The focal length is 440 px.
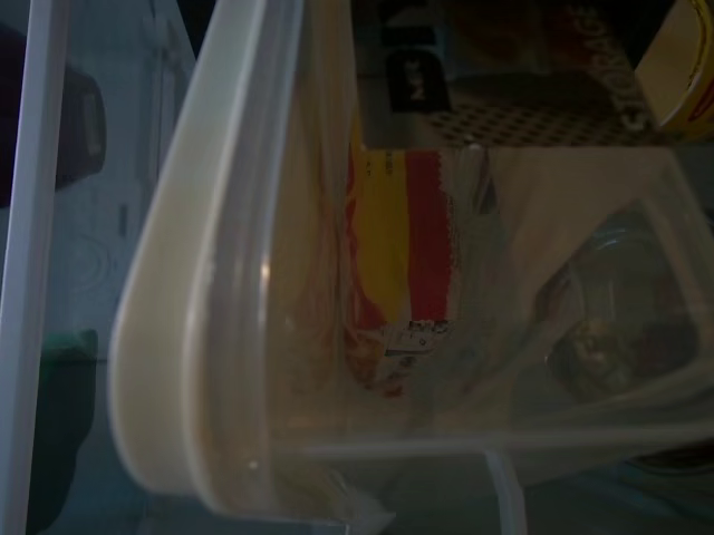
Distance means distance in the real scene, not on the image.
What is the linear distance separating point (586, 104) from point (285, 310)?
0.06m

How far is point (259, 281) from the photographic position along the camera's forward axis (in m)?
0.05

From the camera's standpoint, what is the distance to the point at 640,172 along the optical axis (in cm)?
7.2

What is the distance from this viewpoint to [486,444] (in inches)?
4.73

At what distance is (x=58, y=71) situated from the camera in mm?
179

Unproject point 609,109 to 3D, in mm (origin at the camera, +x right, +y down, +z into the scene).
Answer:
(42, -27, 73)

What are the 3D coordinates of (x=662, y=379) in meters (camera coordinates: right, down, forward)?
(0.091, 0.032, 0.132)

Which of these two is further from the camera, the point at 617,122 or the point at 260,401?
the point at 617,122

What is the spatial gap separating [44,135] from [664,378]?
23.5 centimetres

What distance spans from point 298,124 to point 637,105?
5.7 centimetres

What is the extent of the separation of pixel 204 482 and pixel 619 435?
0.469ft

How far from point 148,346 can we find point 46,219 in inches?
6.43

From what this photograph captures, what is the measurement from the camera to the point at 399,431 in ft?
0.34

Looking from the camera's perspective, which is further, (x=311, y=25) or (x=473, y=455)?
(x=473, y=455)

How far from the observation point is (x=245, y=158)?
0.05 m

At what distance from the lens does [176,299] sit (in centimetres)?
4.5

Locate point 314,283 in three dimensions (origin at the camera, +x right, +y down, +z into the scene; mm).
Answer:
(-7, 1, 72)

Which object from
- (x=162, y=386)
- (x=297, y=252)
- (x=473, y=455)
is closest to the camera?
(x=162, y=386)

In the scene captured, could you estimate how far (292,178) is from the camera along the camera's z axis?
2.38 inches

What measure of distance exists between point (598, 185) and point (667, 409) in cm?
10.9

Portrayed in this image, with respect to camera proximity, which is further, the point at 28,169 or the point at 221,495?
the point at 28,169

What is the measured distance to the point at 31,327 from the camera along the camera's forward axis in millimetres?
163

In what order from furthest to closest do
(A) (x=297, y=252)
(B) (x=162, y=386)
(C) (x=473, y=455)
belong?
1. (C) (x=473, y=455)
2. (A) (x=297, y=252)
3. (B) (x=162, y=386)
